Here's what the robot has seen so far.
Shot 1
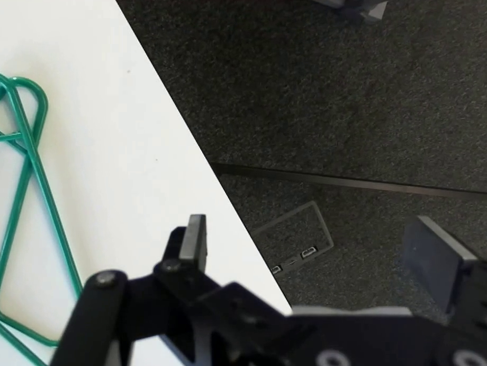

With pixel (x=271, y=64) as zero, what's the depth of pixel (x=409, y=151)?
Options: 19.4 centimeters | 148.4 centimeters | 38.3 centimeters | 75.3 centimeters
19.4 centimeters
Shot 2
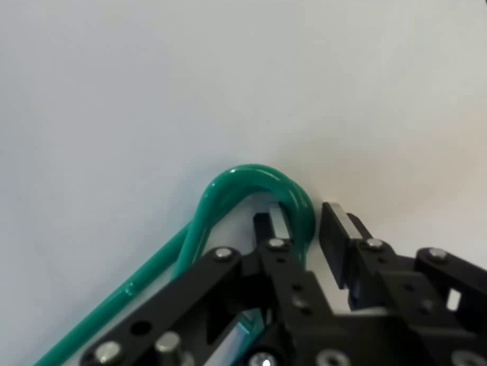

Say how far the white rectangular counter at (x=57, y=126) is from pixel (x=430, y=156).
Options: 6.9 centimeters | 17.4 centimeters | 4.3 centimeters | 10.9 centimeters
17.4 centimeters
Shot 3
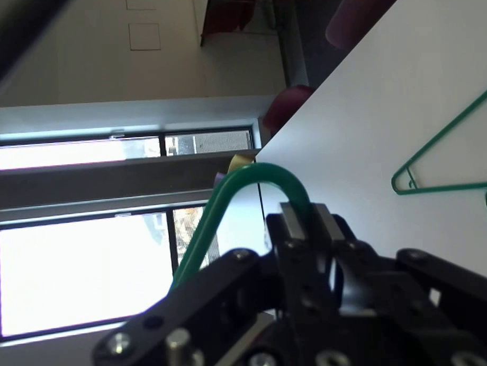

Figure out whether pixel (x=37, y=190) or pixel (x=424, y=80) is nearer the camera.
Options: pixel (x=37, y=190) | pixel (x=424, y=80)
pixel (x=424, y=80)
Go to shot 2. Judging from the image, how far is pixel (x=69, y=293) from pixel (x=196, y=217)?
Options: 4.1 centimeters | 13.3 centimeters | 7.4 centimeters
7.4 centimeters
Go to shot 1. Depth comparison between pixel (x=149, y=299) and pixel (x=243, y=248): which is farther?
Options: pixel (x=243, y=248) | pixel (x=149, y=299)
pixel (x=243, y=248)
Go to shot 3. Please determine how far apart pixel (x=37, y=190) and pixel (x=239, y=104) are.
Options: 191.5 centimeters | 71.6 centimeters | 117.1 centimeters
191.5 centimeters
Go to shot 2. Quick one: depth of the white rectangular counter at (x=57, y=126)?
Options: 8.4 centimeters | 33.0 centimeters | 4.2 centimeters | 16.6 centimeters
16.6 centimeters
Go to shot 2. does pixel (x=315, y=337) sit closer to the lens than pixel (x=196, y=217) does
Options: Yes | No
Yes
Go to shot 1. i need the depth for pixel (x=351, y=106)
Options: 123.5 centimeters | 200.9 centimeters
123.5 centimeters
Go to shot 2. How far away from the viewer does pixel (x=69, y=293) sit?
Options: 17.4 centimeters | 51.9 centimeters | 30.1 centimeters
17.4 centimeters
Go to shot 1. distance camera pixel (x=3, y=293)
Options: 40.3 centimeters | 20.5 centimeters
40.3 centimeters
